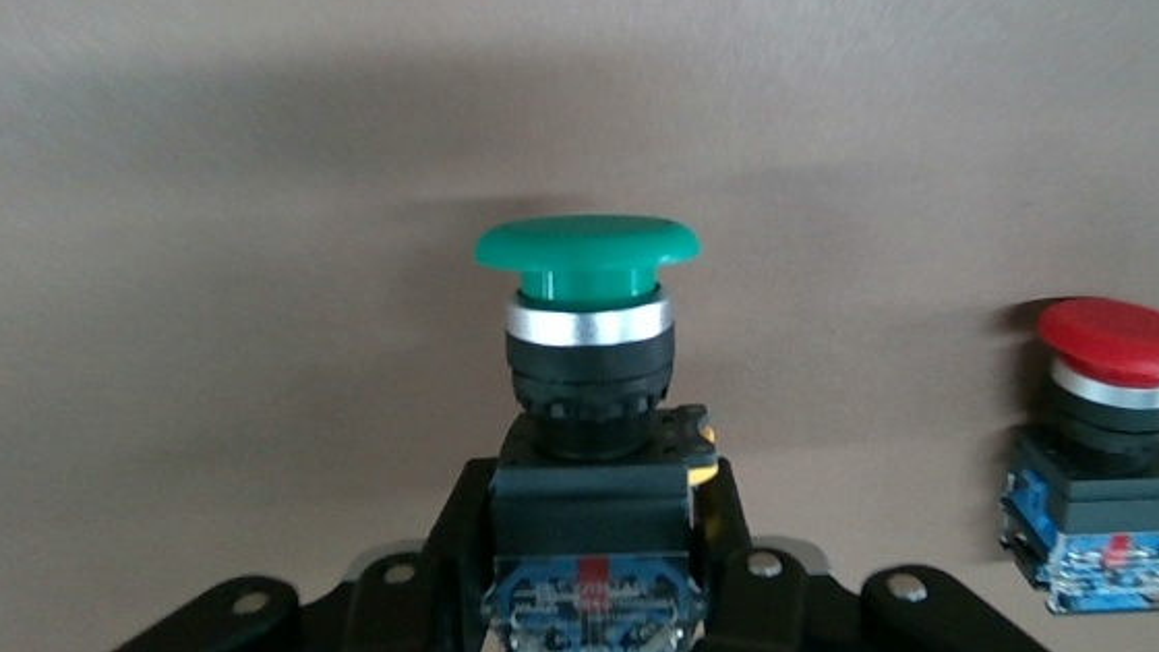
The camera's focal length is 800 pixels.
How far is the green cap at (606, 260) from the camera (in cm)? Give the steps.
Actual size ≈ 3.7 cm
Edge pixels: (477, 260), (690, 260)
Size in pixels = 690 − 477 = 213 px
Distance from the camera = focal length × actual size ÷ size in pixels = 800 × 3.7 ÷ 213 = 13.9 cm
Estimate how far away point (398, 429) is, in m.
0.212
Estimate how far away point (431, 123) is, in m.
0.197
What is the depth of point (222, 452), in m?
0.211
